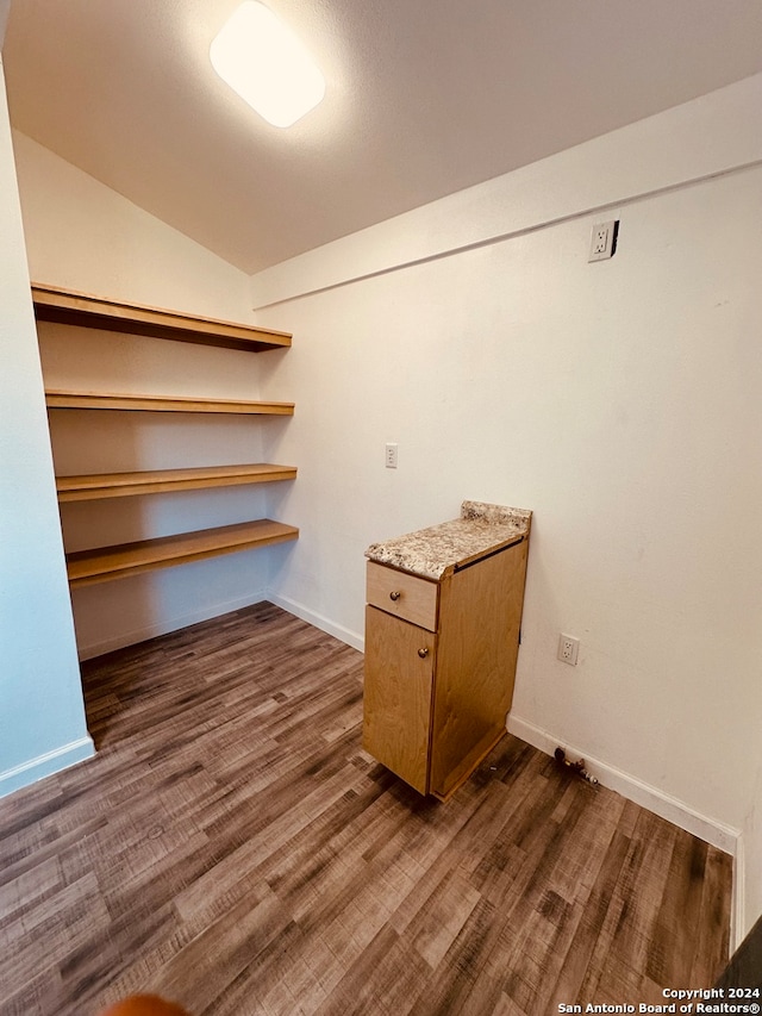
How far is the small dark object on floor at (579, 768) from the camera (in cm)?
156.2
